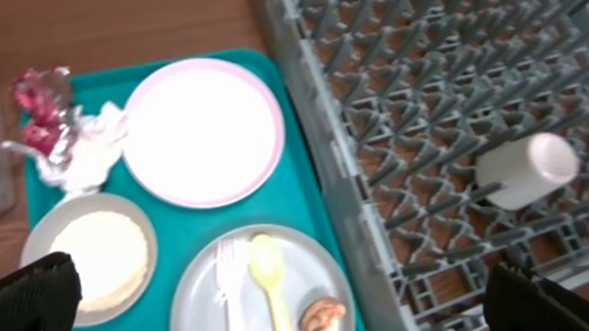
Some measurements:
Would the gripper's fingertips stop short of the small white cup located at (x=534, y=163) on a forward move of 10cm? Answer yes or no.
=> Yes.
gripper needs to avoid the round pinkish-white plate located at (x=204, y=143) — move left or right?
=> Right.
Horizontally speaking, would a leftward step take the gripper toward the small white cup located at (x=534, y=163)? Answer yes or no.
=> No.
